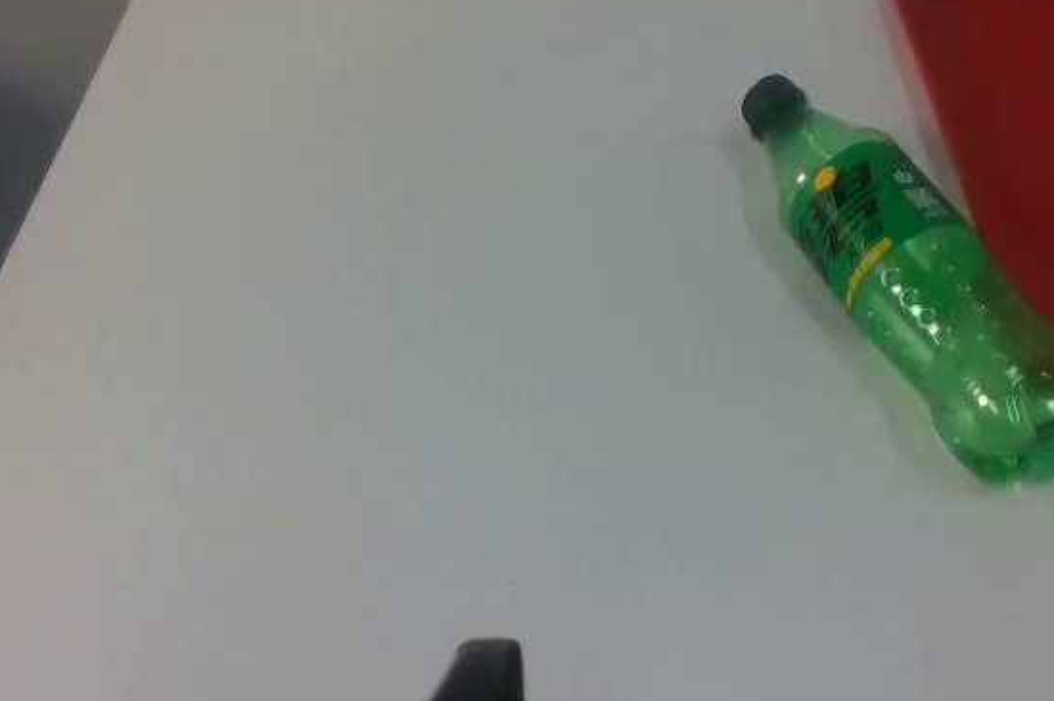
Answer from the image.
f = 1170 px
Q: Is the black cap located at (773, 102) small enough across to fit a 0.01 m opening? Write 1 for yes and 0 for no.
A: 0
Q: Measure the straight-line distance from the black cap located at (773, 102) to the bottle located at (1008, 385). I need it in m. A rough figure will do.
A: About 0.20 m, straight-line.
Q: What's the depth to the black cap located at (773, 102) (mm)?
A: 578 mm, roughly.
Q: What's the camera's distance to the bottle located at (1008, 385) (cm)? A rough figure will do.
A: About 45 cm from the camera.
